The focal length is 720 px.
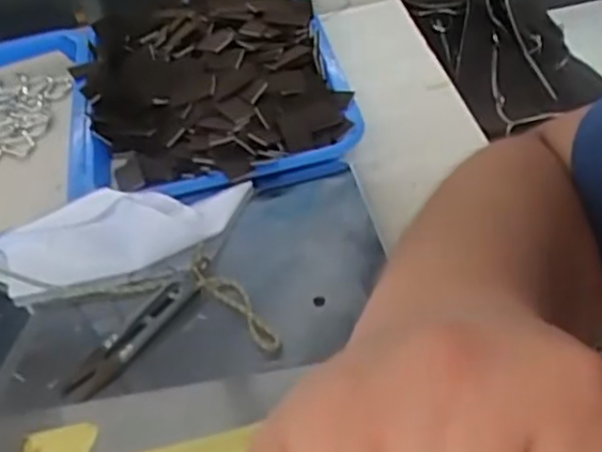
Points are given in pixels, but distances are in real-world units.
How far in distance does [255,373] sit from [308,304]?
0.182 ft

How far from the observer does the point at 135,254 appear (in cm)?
49.0

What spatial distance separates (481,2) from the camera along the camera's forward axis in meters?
0.818

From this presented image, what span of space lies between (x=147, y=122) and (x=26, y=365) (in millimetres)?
229

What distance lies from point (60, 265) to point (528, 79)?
1.878ft

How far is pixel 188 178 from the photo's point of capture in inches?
21.06

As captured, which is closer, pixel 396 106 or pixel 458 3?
pixel 396 106

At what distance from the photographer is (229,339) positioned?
438mm

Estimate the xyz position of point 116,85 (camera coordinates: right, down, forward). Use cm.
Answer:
(-15.6, -11.9, 60.8)

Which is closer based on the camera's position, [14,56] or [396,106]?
[396,106]

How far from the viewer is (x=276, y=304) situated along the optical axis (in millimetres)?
449

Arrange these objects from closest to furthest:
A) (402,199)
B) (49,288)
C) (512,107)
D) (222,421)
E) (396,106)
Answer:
1. (222,421)
2. (49,288)
3. (402,199)
4. (396,106)
5. (512,107)

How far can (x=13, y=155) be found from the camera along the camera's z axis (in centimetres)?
62.5

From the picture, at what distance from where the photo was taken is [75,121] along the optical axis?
1.931 ft

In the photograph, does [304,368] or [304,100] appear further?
[304,100]

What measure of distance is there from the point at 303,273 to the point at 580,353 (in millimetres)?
339

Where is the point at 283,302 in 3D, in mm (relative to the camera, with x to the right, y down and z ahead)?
(-11, 47, 451)

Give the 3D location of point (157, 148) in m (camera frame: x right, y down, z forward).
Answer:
(-0.116, -0.063, 0.584)

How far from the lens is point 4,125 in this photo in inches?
25.41

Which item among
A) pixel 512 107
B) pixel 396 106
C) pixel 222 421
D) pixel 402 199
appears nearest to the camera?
pixel 222 421

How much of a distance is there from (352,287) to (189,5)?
0.384 meters

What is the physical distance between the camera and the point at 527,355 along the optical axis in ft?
0.450

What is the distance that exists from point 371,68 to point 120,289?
293mm
